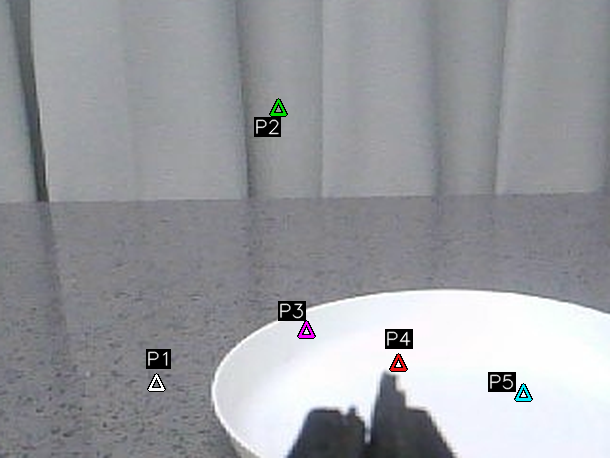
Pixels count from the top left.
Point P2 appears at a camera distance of 714mm.
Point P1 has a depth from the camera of 404mm.
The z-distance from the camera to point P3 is 412mm.
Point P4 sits 410mm from the camera.
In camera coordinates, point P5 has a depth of 378mm.
